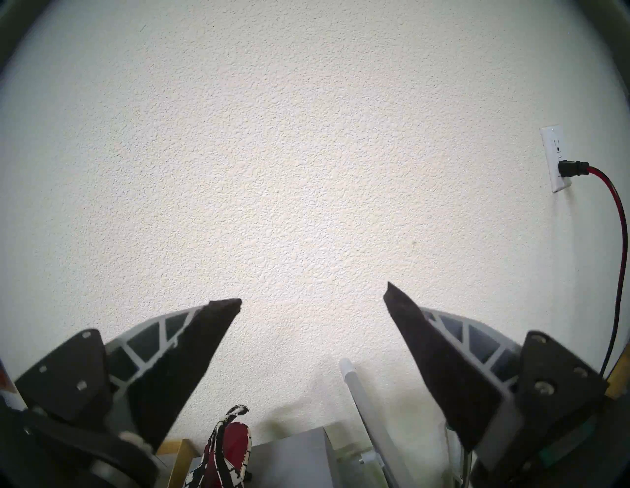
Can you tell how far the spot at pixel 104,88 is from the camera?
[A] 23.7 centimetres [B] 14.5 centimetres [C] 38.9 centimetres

A

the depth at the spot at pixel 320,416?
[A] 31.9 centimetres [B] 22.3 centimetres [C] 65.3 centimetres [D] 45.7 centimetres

A

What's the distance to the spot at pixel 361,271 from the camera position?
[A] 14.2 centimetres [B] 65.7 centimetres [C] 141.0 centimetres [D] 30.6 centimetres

D

